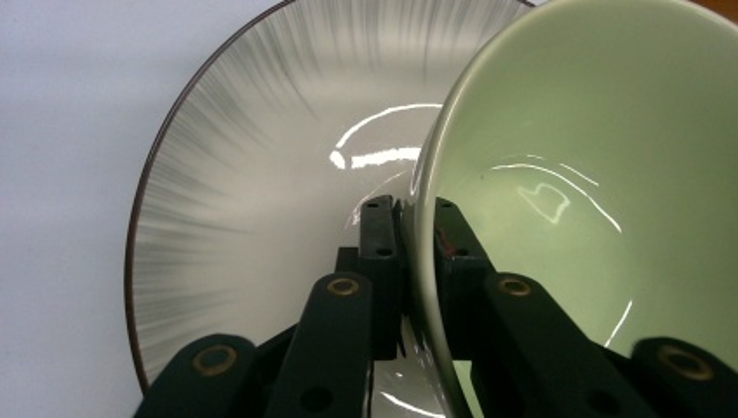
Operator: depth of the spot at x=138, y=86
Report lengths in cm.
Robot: ~12.0 centimetres
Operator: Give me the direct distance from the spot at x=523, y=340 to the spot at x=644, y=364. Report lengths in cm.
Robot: ~1.9 centimetres
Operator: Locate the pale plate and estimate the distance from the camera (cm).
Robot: x=253, y=183, 11.8 centimetres
